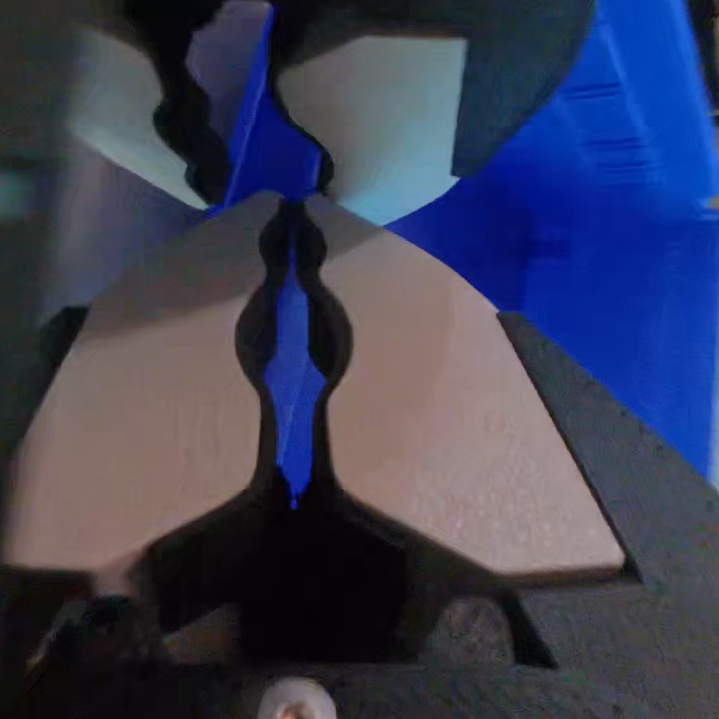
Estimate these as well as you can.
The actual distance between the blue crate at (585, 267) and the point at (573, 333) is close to 38 millimeters.
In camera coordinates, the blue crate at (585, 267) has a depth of 396 millimeters.
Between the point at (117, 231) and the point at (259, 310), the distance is 112 millimeters.
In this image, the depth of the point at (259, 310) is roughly 101 millimeters.
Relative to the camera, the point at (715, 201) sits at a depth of 4156 millimeters.
